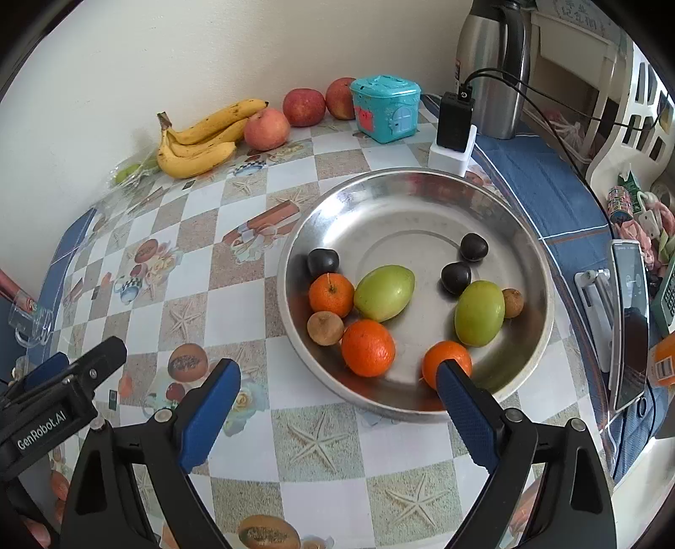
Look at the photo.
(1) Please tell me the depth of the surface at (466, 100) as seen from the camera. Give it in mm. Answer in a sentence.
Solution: Along the camera's viewing axis, the surface at (466, 100) is 197 millimeters out.
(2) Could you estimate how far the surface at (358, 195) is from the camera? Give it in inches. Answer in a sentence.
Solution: The surface at (358, 195) lies at roughly 9.8 inches from the camera.
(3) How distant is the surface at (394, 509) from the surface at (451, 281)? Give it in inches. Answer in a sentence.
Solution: A string stretched from the surface at (451, 281) to the surface at (394, 509) would measure 7.3 inches.
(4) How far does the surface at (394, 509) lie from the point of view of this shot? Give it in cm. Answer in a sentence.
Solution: From the lens, the surface at (394, 509) is about 13.5 centimeters away.
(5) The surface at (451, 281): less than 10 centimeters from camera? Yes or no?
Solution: no
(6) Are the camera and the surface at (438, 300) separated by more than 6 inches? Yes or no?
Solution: yes
